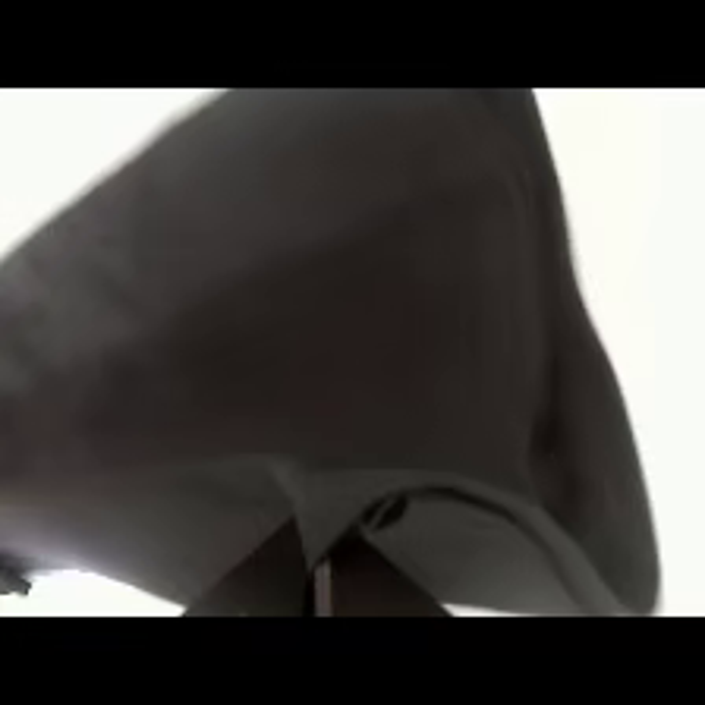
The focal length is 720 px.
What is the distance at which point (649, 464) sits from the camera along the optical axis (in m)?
0.195

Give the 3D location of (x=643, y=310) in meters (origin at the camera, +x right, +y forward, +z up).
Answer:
(0.085, 0.181, 0.021)

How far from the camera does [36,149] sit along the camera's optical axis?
0.325m

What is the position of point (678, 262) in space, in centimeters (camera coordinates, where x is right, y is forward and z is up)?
(8.9, 17.3, 3.1)

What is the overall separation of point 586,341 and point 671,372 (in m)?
0.023

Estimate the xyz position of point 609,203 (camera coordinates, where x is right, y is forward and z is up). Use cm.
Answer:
(7.5, 17.9, 4.7)

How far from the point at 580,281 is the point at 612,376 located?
2.7 centimetres

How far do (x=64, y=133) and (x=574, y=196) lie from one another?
21.9cm

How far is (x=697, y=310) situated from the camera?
174mm

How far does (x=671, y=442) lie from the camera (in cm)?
18.8

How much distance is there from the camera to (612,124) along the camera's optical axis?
172 mm

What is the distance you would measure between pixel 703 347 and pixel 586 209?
0.145 feet

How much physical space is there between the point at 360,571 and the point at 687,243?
0.108m

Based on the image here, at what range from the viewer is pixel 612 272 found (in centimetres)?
18.3

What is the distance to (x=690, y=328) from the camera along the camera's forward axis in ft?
0.577

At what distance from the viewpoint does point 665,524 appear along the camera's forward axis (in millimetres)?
198

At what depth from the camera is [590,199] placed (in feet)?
0.595

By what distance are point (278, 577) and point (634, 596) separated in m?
0.124
